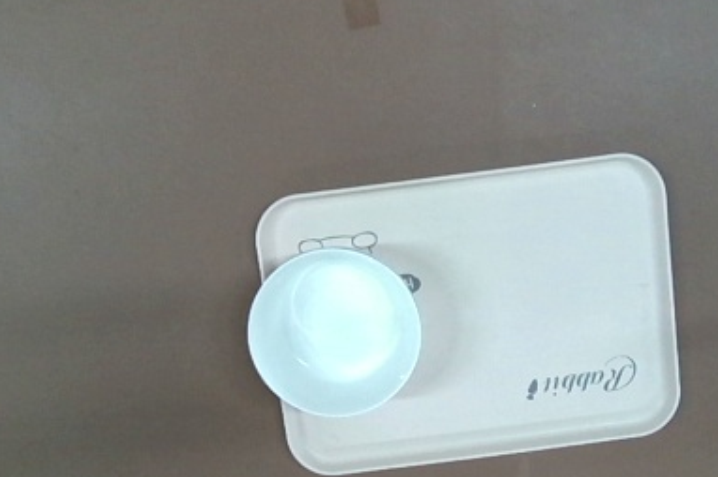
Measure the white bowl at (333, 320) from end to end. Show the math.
Physical size ≈ 11.9 cm
Edge pixels: (249, 332), (420, 332)
Apparent size = 420 − 249 = 171 px
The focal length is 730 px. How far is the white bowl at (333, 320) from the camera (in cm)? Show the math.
Depth = focal length × physical size / apparent size = 730 × 11.9 / 171 = 50.8 cm
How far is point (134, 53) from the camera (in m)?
0.530
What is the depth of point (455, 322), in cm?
56.0
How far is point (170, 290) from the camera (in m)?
0.555
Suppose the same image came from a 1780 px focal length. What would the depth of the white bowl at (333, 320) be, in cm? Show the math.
Depth = focal length × physical size / apparent size = 1780 × 11.9 / 171 = 123.9 cm
